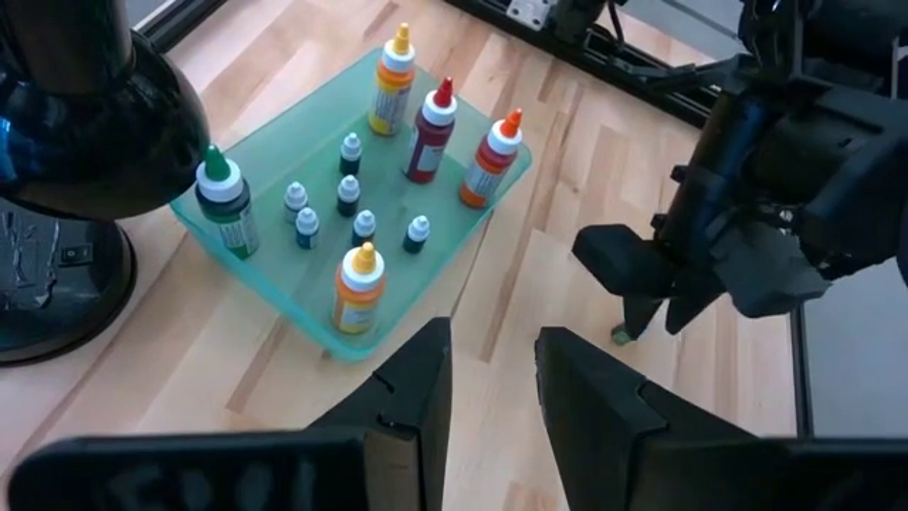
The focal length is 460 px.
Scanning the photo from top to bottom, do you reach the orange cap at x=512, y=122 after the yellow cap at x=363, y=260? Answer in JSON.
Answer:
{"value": "no"}
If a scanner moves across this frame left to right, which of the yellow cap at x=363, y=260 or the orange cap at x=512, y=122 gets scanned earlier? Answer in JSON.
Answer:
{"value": "the yellow cap"}
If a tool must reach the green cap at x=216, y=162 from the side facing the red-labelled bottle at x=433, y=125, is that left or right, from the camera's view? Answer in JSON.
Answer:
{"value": "right"}
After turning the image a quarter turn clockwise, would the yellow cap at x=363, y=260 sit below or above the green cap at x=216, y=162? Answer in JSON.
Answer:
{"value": "below"}
